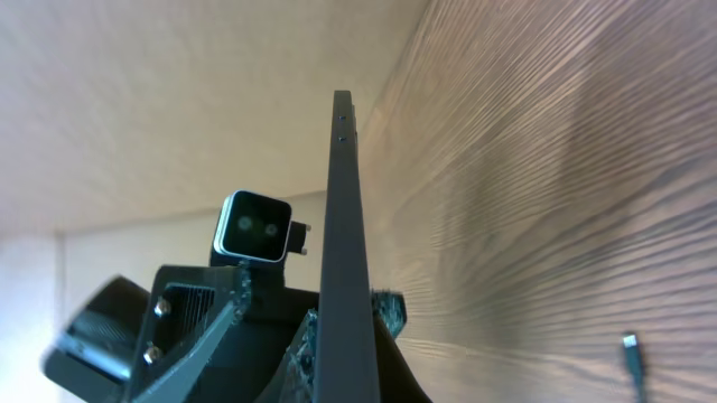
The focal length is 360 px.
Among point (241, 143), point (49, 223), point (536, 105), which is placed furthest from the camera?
point (49, 223)

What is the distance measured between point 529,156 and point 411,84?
0.211 meters

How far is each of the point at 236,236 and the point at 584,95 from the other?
0.257 m

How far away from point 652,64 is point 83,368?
398 millimetres

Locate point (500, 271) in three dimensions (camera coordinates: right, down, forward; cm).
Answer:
(15.0, 7.4, 37.5)

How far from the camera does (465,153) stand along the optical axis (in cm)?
39.4

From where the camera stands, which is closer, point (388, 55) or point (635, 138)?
point (635, 138)

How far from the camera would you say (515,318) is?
0.365 m

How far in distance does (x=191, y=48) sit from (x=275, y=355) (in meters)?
0.328

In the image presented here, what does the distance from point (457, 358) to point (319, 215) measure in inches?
23.90

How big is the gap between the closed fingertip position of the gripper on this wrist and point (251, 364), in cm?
12.9

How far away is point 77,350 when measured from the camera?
0.757ft

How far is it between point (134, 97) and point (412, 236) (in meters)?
0.411

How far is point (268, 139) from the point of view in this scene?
2.038ft

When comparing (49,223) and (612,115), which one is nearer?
(612,115)

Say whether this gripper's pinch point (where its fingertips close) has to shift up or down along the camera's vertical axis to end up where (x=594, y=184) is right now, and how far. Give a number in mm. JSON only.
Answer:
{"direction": "up", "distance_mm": 46}

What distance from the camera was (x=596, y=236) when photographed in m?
0.264

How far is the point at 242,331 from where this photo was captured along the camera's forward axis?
0.205m

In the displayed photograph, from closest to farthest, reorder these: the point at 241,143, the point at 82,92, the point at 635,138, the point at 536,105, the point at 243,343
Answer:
the point at 243,343 → the point at 635,138 → the point at 536,105 → the point at 82,92 → the point at 241,143

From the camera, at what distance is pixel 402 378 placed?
0.200 ft

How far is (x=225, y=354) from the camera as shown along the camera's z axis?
0.638 feet

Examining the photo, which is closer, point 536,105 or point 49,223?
point 536,105

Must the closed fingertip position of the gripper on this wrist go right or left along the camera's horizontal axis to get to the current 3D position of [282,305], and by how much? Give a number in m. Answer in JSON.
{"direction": "left", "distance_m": 0.043}

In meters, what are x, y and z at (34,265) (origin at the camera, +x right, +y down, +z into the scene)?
(-0.712, 0.147, 0.798)

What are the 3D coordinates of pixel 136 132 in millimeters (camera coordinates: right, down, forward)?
(-303, -93, 500)

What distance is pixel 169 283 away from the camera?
0.576 ft

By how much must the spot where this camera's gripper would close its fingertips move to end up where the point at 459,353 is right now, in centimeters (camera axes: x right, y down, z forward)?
(14.1, 17.1, 39.1)
